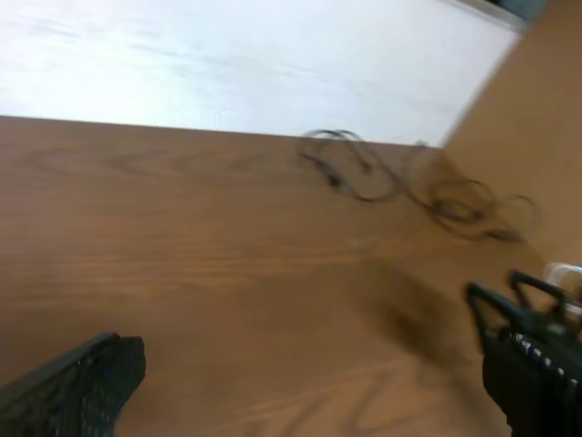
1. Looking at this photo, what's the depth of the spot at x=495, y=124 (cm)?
~98.4 centimeters
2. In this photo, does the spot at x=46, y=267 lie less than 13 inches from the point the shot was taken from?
no
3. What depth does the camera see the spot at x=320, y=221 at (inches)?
~27.7 inches
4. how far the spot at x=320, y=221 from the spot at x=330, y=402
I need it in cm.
~31.7 centimeters
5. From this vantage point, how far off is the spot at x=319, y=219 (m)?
~0.705 meters
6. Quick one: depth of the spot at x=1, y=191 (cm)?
~51.7 centimeters
